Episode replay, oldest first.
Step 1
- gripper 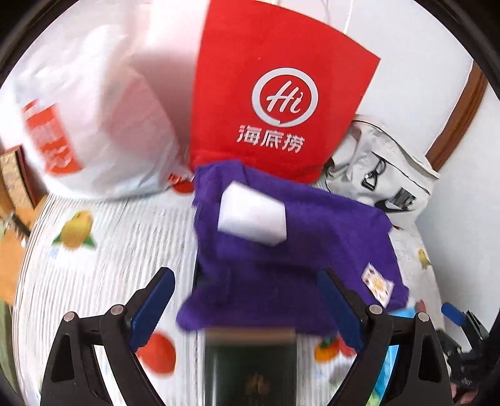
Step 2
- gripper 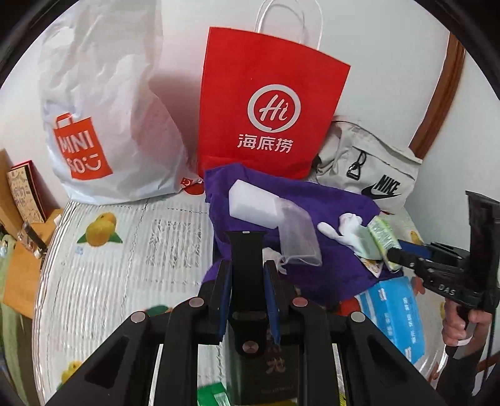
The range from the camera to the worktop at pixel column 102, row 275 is 202 millimetres.
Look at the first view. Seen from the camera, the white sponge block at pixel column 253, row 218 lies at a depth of 216 millimetres.
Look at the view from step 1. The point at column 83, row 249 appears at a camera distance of 182 millimetres.
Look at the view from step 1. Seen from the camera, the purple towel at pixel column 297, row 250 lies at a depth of 252 millimetres.
